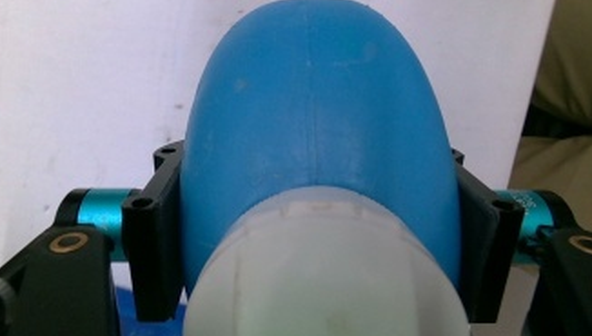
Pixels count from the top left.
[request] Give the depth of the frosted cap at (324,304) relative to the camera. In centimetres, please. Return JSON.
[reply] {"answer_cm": 5.6}
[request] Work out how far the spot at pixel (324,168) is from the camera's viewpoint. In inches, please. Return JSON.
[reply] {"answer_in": 3.1}
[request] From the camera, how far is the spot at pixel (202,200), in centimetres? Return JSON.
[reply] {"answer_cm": 8.4}
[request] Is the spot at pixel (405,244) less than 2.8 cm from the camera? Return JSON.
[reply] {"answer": false}
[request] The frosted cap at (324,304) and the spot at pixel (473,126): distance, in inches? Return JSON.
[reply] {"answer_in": 12.3}
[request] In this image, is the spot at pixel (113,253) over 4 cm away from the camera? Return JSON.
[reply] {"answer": true}
